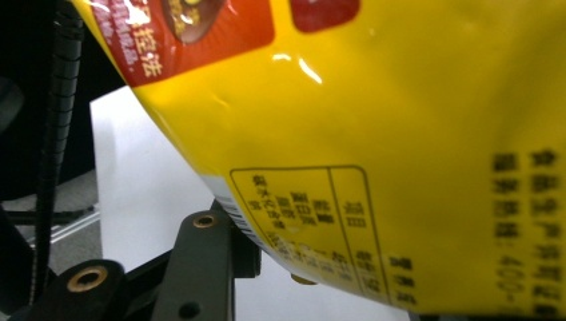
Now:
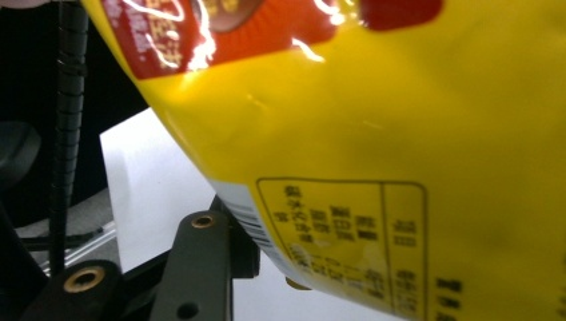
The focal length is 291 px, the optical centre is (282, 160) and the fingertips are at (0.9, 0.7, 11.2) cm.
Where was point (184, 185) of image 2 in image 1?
[173, 156]
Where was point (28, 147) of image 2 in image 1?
[10, 102]
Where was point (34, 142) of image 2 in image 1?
[15, 99]
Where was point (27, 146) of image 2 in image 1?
[9, 99]
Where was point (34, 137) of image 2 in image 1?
[16, 94]
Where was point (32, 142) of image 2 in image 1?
[14, 98]
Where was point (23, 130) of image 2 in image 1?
[6, 85]
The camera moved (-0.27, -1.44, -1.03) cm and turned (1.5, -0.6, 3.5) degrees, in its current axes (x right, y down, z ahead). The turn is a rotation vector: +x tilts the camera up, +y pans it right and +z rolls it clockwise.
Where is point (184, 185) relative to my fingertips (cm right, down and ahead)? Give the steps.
In image 1: (173, 156)
Lens distortion: small
Without the rotation = (173, 156) rotated by (-1.5, 0.6, -3.5) degrees = (177, 170)
Disparity in y = 170 − 185 = -15 px
Pixels from centre = 170 − 160 = 10 px
Depth = (focal length × move down − pixels from centre × move ahead) / disparity = (291 × (-1.44) − 10 × (-1.03)) / (-15) = (-419.04 − (-10.3)) / (-15) = -408.74 / (-15) = 27.2 cm
Right of the camera = (x − centre x) × depth / focal length = (184 − 282) × 27.2 / 291 = -9.2 cm
Down from the camera = (y − centre y) × depth / focal length = (185 − 160) × 27.2 / 291 = 2.3 cm
Offset = (right, down, depth) − fingertips = (-9.2, 2.3, 27.2) − (0.9, 0.7, 11.2) = (-10.1, 1.6, 16.0) cm
Is that point where the fingertips would close? no
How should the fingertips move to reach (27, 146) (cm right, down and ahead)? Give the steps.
In image 1: (9, 99)
Lens distortion: small
Without the rotation = (9, 99) rotated by (-1.5, 0.6, -3.5) degrees = (13, 124)
Disparity in y = 124 − 146 = -22 px
Pixels from centre = 124 − 160 = -36 px
Depth = (focal length × move down − pixels from centre × move ahead) / disparity = (291 × (-1.44) − (-36) × (-1.03)) / (-22) = (-419.04 − 37.08) / (-22) = -456.12 / (-22) = 20.7 cm
Right of the camera ≈ -18.3 cm
Down from the camera ≈ -1.0 cm
Offset = (right, down, depth) − fingertips = (-18.3, -1.0, 20.7) − (0.9, 0.7, 11.2) = (-19.2, -1.7, 9.5) cm
Is that point where the fingertips would close? no
